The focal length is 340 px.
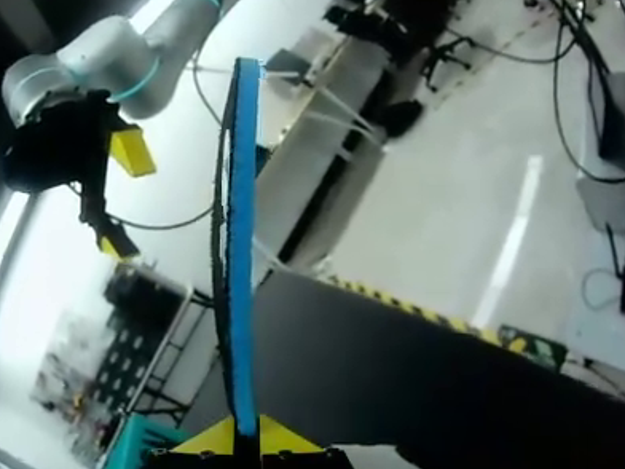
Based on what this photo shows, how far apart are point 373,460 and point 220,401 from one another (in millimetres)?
559

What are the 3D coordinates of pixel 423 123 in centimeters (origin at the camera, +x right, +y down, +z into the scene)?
(88.4, -87.8, 244.9)

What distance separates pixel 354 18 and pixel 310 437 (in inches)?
120.14

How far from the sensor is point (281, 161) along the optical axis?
3.257 meters

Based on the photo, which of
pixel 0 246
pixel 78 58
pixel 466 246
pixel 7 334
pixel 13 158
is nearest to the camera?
pixel 13 158

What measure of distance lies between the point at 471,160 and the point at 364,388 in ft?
5.734

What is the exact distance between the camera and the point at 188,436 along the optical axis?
21.54 inches

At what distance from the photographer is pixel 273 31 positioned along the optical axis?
3159mm

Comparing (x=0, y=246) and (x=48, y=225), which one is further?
(x=48, y=225)

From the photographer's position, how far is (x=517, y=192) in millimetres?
1308

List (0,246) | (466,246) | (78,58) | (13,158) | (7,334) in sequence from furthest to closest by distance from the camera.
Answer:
(7,334) > (0,246) > (466,246) > (78,58) > (13,158)

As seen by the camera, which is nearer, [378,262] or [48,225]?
[378,262]

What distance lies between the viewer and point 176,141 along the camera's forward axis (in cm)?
282.8

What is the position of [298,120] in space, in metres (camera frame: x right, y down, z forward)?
(-0.080, -0.927, 2.632)

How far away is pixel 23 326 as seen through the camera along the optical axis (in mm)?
2307

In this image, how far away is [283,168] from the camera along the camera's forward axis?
3.263 m

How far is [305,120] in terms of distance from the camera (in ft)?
10.949

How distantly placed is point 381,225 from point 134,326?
203.5 cm

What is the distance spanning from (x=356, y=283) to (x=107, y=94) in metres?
1.920

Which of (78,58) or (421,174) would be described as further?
(421,174)

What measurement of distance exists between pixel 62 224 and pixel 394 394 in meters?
3.234

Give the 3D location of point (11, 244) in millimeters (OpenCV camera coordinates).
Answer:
(-2862, -38, 2307)

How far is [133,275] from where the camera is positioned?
2.352 m
